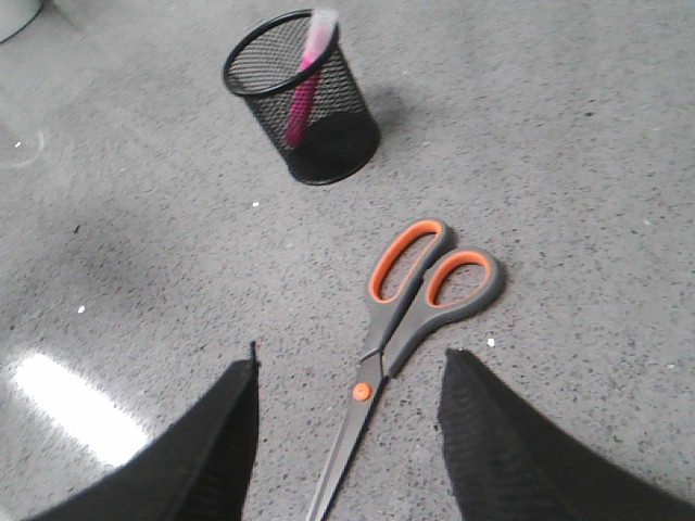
TCP lateral offset to the scissors seen at column 404, row 317	3 cm right
fingertip advance needed to reach the scissors seen at column 404, row 317	18 cm
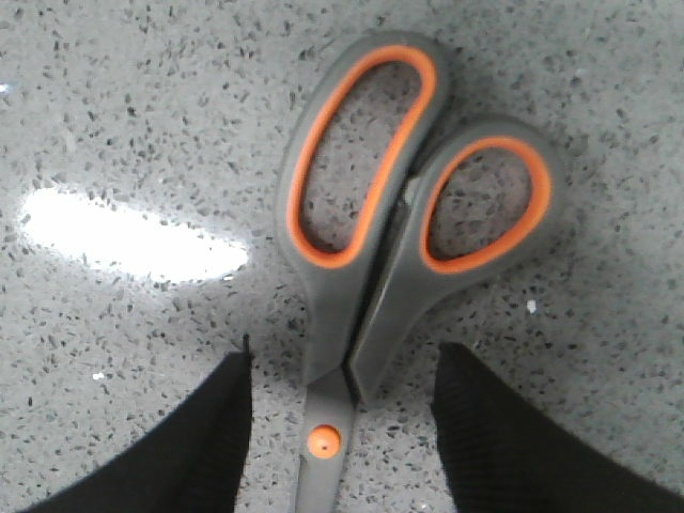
fingertip advance needed to reach the scissors seen at column 353, row 342	4 cm
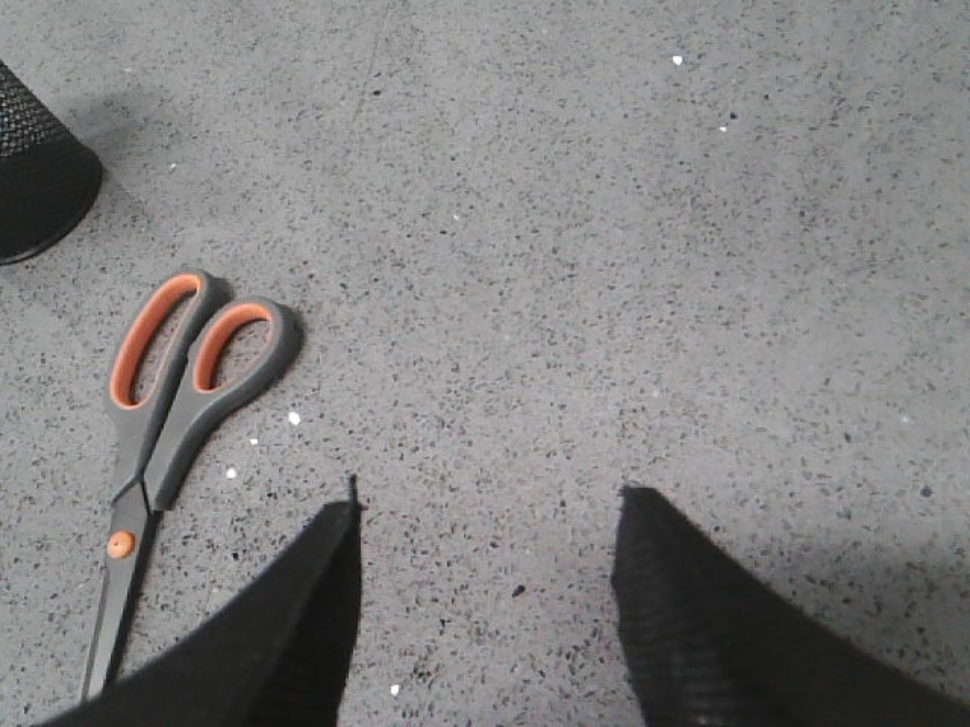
fingertip advance needed to reach the scissors seen at column 162, row 427	17 cm
